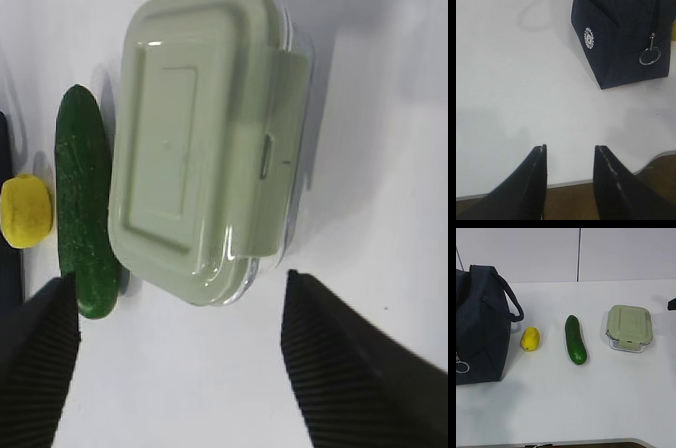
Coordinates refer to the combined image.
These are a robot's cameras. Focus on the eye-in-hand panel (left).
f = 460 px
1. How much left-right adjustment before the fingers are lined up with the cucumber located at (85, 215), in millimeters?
Left: 62 mm.
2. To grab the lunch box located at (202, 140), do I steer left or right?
Right.
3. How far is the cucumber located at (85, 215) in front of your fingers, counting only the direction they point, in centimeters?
20 cm.
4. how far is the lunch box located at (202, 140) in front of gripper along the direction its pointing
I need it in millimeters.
91 mm.
